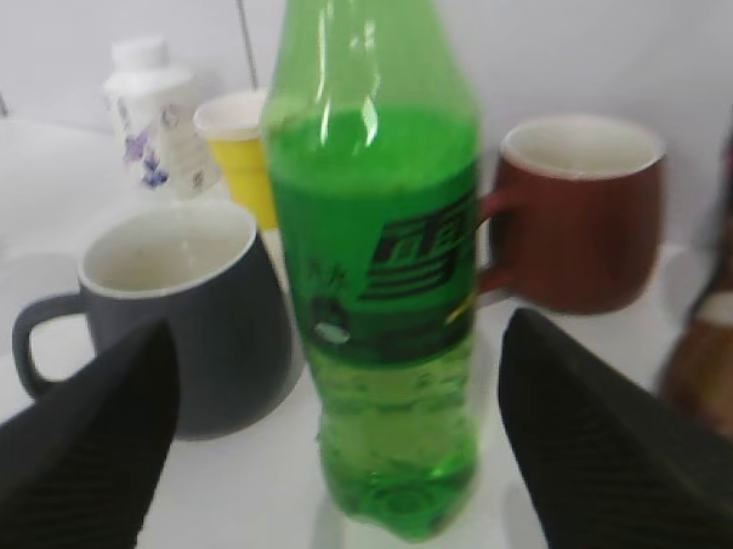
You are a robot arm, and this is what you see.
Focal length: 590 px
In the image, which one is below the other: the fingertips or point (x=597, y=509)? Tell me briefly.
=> Point (x=597, y=509) appears below the fingertips in the image.
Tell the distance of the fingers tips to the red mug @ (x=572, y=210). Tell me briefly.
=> Approximately 22.0 cm.
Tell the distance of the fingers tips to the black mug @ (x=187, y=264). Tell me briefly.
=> Approximately 18.7 cm.
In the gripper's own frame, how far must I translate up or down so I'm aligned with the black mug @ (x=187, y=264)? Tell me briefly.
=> Move 5.9 cm down.
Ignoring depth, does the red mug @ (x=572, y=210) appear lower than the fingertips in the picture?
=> No.
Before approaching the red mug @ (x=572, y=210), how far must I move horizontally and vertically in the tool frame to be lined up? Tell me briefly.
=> Move the gripper 12.1 cm right and 4.0 cm down.
